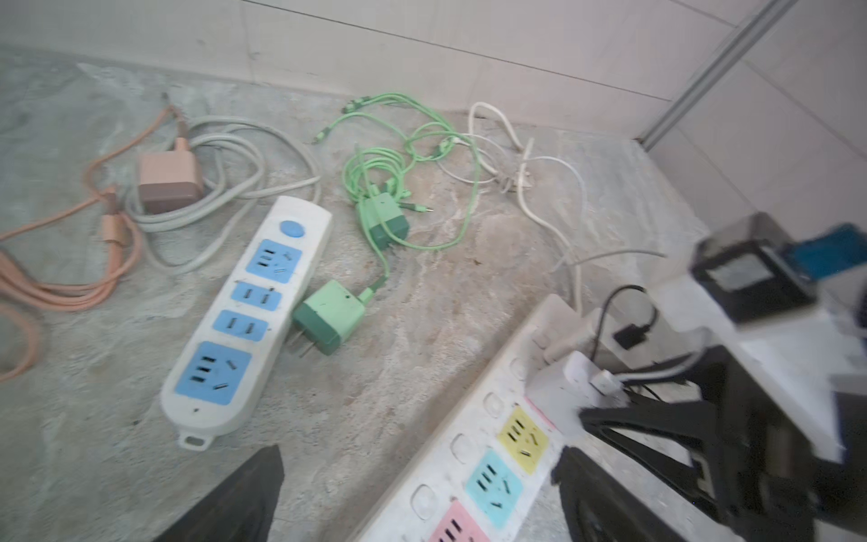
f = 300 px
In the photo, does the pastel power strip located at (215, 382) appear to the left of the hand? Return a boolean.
True

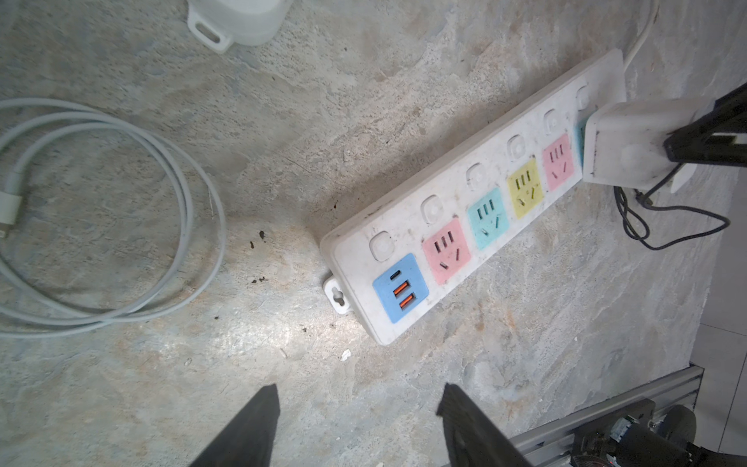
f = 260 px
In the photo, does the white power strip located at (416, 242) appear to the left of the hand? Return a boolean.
False

